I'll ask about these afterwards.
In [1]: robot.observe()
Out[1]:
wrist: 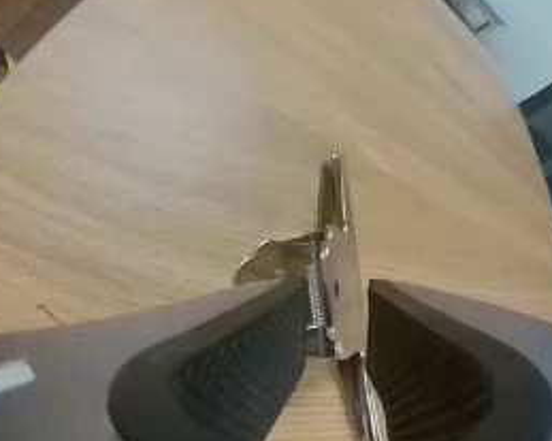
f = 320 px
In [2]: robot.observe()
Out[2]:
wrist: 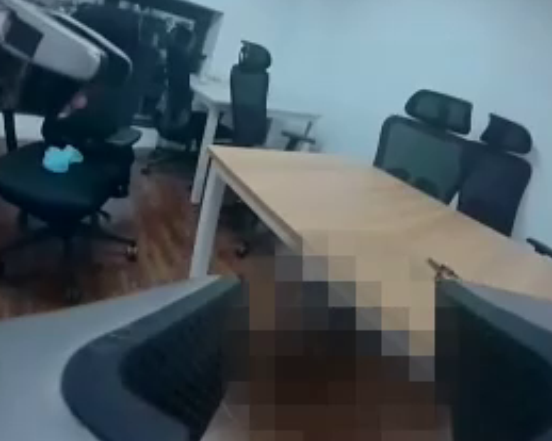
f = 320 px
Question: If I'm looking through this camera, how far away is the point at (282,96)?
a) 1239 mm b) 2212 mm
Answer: b

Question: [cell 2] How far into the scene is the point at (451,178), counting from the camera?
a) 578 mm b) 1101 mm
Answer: b

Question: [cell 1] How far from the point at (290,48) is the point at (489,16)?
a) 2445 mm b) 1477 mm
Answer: b

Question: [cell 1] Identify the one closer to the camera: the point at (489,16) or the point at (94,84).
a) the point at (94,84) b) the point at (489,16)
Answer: a

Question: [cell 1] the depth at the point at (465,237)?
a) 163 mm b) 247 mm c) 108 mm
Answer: b

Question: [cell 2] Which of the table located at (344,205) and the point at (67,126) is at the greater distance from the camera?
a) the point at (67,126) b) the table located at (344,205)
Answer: a

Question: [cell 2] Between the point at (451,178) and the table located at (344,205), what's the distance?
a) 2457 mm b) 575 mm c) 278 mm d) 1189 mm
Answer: b

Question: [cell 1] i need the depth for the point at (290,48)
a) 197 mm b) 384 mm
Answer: a

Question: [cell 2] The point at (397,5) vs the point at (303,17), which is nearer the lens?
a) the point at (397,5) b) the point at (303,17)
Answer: a

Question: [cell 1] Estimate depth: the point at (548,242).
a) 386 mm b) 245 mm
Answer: a

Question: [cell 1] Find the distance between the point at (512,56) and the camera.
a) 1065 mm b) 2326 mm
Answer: a

